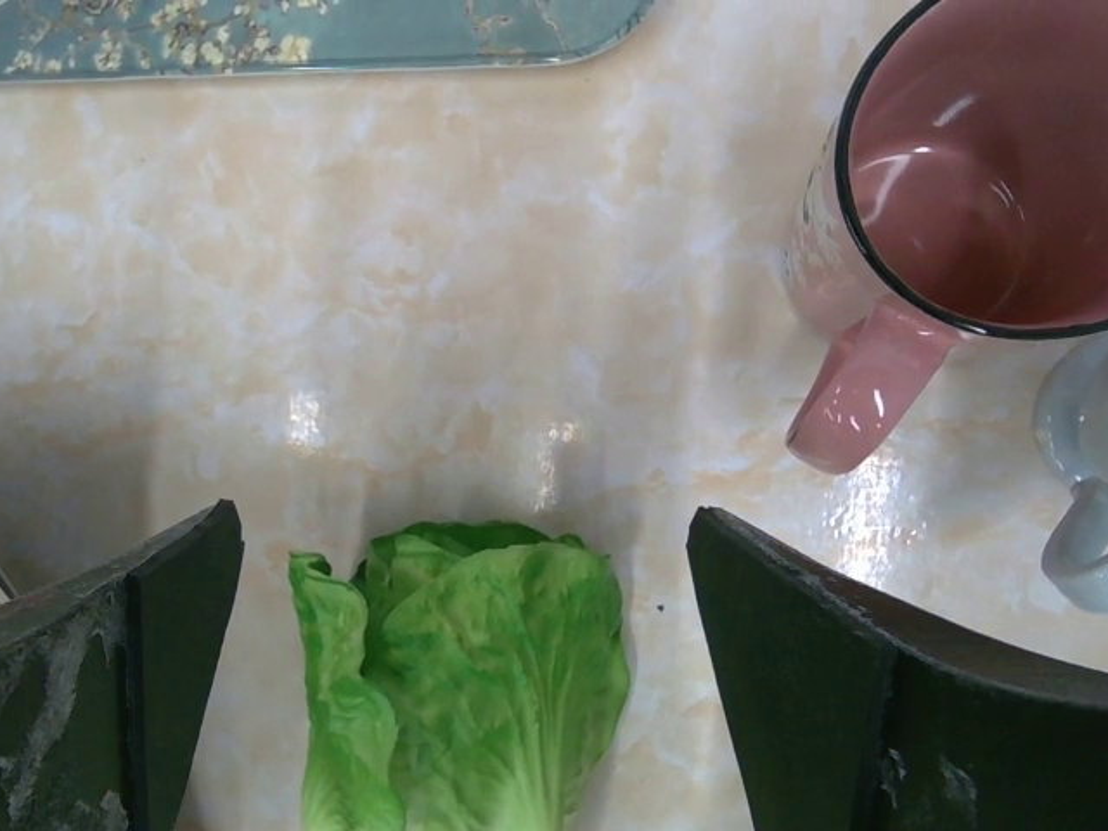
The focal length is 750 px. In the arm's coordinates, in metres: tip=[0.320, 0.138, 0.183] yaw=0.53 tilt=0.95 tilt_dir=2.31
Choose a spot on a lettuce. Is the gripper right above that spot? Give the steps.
Lettuce: at (461, 644)
Where the gripper would land: (585, 490)
Error right in the picture ~ -0.029 m
Error up in the picture ~ -0.047 m
Picture right, in the arm's axes = (cos(yaw), sin(yaw)) = (cos(0.53), sin(0.53)) = (0.863, 0.506)
Picture up, in the arm's axes = (-sin(yaw), cos(yaw)) = (-0.506, 0.863)
Move = error right * picture right + error up * picture up = -0.029 * (0.863, 0.506) + (-0.047) * (-0.506, 0.863) = (-0.001, -0.055) m
New position = tip + move = (0.320, 0.138) + (-0.001, -0.055) = (0.319, 0.083) m
Length of the move = sqrt((-0.001)**2 + (-0.055)**2) = 0.055 m
Lined up (within 0.02 m)? 0.055 >= 0.02, so no
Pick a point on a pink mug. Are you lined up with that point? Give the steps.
Pink mug: at (1006, 217)
Where the gripper would land: (585, 490)
Error right in the picture ~ 0.153 m
Error up in the picture ~ 0.098 m
Picture right, in the arm's axes = (cos(yaw), sin(yaw)) = (cos(0.53), sin(0.53)) = (0.863, 0.506)
Picture up, in the arm's axes = (-sin(yaw), cos(yaw)) = (-0.506, 0.863)
Move = error right * picture right + error up * picture up = 0.153 * (0.863, 0.506) + 0.098 * (-0.506, 0.863) = (0.082, 0.162) m
New position = tip + move = (0.320, 0.138) + (0.082, 0.162) = (0.402, 0.300) m
Length of the move = sqrt(0.082**2 + 0.162**2) = 0.182 m
Lined up (within 0.02 m)? 0.182 >= 0.02, so no
